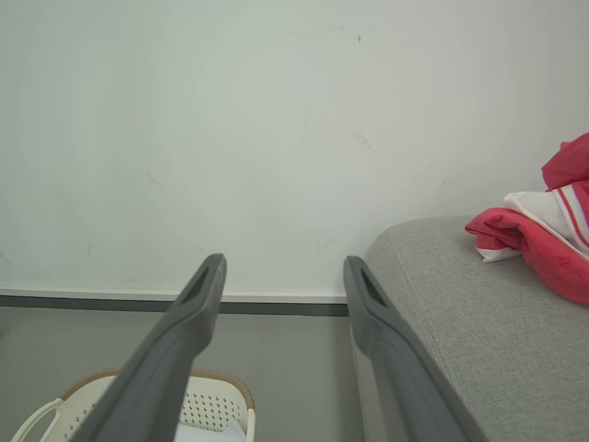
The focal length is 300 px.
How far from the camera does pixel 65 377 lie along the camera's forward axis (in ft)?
1.943

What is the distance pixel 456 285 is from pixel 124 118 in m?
0.614

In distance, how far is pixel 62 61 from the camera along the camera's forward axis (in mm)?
527

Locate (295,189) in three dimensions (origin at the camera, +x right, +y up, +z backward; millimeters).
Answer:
(0, 63, -614)

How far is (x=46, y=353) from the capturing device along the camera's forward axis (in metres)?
0.648

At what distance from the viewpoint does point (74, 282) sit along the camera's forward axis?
2.464 ft

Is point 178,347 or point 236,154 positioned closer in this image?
point 178,347

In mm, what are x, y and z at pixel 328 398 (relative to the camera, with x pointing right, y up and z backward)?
(66, -344, -554)

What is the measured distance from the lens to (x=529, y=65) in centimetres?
49.7

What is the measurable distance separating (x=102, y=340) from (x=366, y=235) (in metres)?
0.678

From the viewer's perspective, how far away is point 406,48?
0.499 meters

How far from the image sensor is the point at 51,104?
560 mm

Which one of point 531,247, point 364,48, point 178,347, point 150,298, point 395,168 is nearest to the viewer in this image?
point 178,347

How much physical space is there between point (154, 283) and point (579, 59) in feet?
3.145

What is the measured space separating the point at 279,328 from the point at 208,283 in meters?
0.675

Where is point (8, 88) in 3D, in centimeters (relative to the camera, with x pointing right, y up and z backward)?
(-54.7, 25.5, -55.0)

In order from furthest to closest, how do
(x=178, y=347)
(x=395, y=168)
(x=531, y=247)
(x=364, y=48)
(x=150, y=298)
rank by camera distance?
1. (x=150, y=298)
2. (x=395, y=168)
3. (x=364, y=48)
4. (x=531, y=247)
5. (x=178, y=347)

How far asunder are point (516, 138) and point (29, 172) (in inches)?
38.51

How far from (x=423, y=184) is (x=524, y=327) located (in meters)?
0.382

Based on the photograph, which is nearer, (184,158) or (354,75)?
(354,75)

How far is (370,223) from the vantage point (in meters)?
0.638

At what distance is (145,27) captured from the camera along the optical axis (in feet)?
1.650
